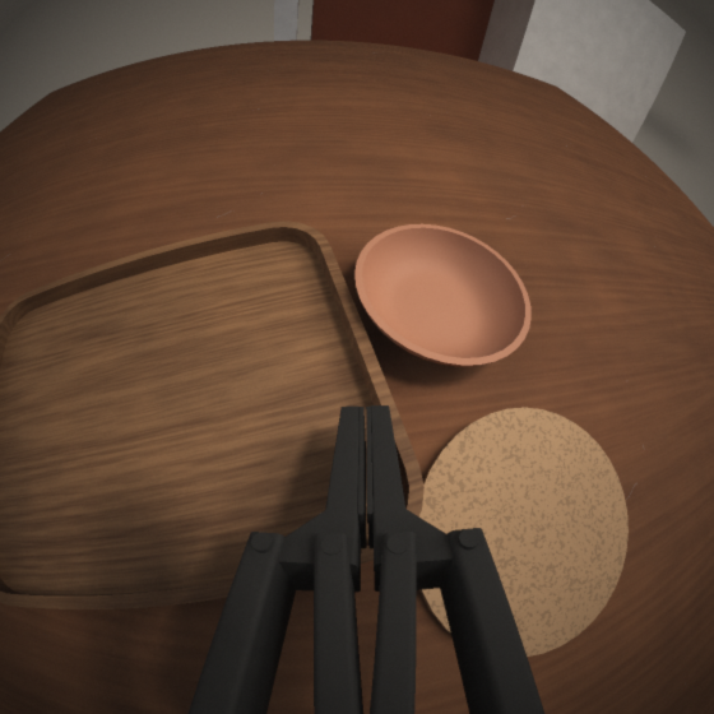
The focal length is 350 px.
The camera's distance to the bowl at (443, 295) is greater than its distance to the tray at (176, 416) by 0.04 m.
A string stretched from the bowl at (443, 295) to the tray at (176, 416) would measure 0.13 m.
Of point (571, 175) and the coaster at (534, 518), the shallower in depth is the coaster at (534, 518).
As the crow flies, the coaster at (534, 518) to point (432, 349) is 0.08 m.
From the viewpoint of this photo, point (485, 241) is 0.19 m away.
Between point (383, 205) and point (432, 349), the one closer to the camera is point (432, 349).
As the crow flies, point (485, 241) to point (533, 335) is 0.07 m.
